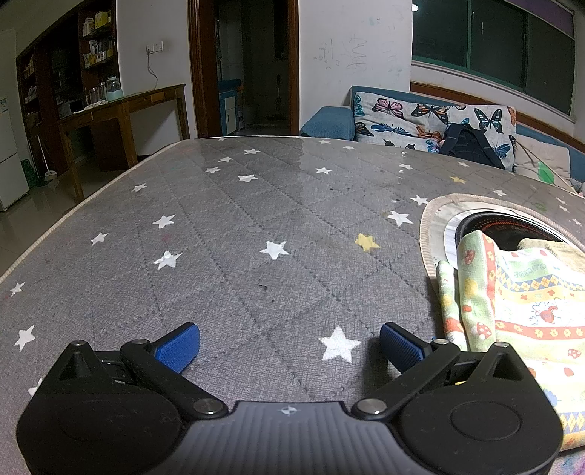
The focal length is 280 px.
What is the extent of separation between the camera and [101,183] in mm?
2153

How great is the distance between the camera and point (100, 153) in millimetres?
2360

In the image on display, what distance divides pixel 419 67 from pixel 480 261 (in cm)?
245.5

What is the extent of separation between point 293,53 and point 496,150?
1513 millimetres

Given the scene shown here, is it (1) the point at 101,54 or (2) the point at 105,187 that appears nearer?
(2) the point at 105,187

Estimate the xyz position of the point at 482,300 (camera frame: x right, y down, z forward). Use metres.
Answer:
(0.122, 0.038, 0.146)

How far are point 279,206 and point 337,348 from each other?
170 millimetres

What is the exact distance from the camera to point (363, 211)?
27.6 centimetres

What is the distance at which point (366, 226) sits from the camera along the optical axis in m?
0.252

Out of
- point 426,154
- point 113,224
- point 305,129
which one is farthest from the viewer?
point 305,129

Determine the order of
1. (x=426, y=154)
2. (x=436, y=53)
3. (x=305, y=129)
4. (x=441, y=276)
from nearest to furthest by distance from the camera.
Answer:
(x=441, y=276) → (x=426, y=154) → (x=305, y=129) → (x=436, y=53)

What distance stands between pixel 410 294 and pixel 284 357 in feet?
0.319

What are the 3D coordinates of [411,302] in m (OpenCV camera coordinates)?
(0.080, 0.042, 0.173)

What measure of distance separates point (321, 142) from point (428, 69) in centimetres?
217.6

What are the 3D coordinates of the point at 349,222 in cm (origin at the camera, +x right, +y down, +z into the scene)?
(5.3, -1.4, 25.6)

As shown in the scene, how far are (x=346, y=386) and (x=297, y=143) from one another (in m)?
0.432

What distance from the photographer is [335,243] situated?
230 millimetres

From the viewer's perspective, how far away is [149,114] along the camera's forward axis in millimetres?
2106

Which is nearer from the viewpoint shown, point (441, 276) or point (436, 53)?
point (441, 276)

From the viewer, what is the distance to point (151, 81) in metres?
1.964

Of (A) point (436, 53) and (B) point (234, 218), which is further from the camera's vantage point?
(A) point (436, 53)

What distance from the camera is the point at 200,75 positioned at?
74.64 inches

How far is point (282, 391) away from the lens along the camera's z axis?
0.124 metres
